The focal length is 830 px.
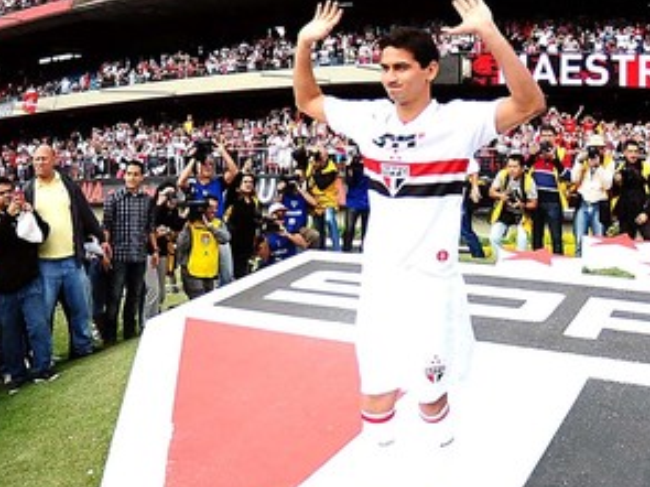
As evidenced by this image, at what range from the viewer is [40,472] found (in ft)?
19.8

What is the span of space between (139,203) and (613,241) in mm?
5779

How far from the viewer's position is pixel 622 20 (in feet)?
104

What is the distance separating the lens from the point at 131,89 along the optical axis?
4005 cm

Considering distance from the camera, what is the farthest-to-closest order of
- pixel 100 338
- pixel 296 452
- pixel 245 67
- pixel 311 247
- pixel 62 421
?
pixel 245 67 → pixel 311 247 → pixel 100 338 → pixel 62 421 → pixel 296 452

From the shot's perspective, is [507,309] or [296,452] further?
[507,309]

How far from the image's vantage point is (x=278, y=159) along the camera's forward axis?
25.0 m

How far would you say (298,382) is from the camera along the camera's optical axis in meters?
6.63

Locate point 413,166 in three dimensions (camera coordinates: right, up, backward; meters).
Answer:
(0.43, 0.37, -3.99)

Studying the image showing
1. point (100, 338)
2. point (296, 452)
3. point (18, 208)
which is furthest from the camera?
point (100, 338)

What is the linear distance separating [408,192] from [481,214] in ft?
61.8

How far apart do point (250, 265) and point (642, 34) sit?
2398 cm

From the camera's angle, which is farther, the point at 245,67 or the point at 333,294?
the point at 245,67

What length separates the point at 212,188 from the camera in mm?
10682

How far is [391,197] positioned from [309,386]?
111 inches

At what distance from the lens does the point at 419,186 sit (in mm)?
3988

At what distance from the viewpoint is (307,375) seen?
6.74m

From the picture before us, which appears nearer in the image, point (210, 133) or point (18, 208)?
point (18, 208)

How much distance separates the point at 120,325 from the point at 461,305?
325 inches

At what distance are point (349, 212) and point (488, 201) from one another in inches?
109

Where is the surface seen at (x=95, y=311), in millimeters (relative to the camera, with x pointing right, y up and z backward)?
(-2673, -813, -10217)

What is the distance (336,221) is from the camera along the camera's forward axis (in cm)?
1307

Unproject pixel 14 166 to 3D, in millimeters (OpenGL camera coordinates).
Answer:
(-12939, 3233, -37044)
